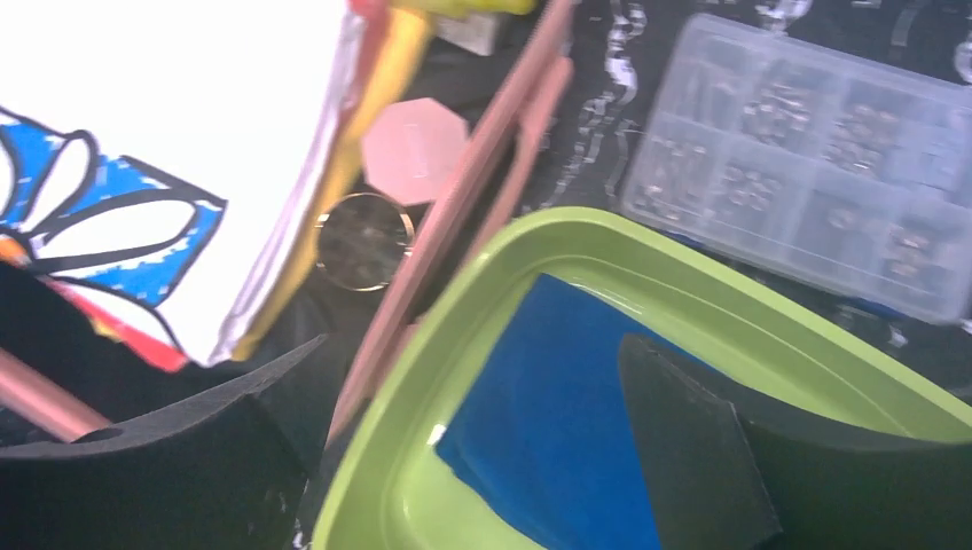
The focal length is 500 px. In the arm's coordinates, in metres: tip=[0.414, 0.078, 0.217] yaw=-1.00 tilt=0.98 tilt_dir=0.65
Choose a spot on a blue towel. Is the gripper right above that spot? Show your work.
Blue towel: pixel (534, 446)
Where the gripper would land: (514, 336)
Offset right in the image ≈ 0.012 m
Offset up in the image ≈ -0.071 m
Image right, in the arm's axes = (cos(yaw), sin(yaw)) = (cos(-1.00), sin(-1.00)) = (0.540, -0.841)
Image up, in the arm's axes = (-sin(yaw), cos(yaw)) = (0.841, 0.540)
Move = offset right * image right + offset up * image up = 0.012 * (0.540, -0.841) + (-0.071) * (0.841, 0.540) = (-0.053, -0.048) m
Target = tip + move = (0.414, 0.078) + (-0.053, -0.048) = (0.361, 0.030) m
Distance to move = sqrt((-0.053)^2 + (-0.048)^2) = 0.072 m
Lined up (within 0.02 m)? 0.072 >= 0.02, so no
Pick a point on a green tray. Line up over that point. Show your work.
Green tray: pixel (399, 507)
Where the gripper would land: (514, 336)
Offset right in the image ≈ -0.079 m
Offset up in the image ≈ -0.112 m
Image right, in the arm's axes = (cos(yaw), sin(yaw)) = (cos(-1.00), sin(-1.00)) = (0.540, -0.841)
Image up, in the arm's axes = (-sin(yaw), cos(yaw)) = (0.841, 0.540)
Move = offset right * image right + offset up * image up = -0.079 * (0.540, -0.841) + (-0.112) * (0.841, 0.540) = (-0.137, 0.006) m
Target = tip + move = (0.414, 0.078) + (-0.137, 0.006) = (0.277, 0.084) m
Distance to move = sqrt((-0.137)^2 + 0.006^2) = 0.137 m
Lined up already (within 0.02 m)? 0.137 >= 0.02, so no
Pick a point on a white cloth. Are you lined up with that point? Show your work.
White cloth: pixel (177, 94)
Where the gripper would land: (514, 336)
Offset right in the image ≈ -0.189 m
Offset up in the image ≈ 0.141 m
Image right, in the arm's axes = (cos(yaw), sin(yaw)) = (cos(-1.00), sin(-1.00)) = (0.540, -0.841)
Image up, in the arm's axes = (-sin(yaw), cos(yaw)) = (0.841, 0.540)
Move = offset right * image right + offset up * image up = -0.189 * (0.540, -0.841) + 0.141 * (0.841, 0.540) = (0.017, 0.235) m
Target = tip + move = (0.414, 0.078) + (0.017, 0.235) = (0.431, 0.313) m
Distance to move = sqrt(0.017^2 + 0.235^2) = 0.236 m
Lined up (within 0.02 m)? 0.236 >= 0.02, so no
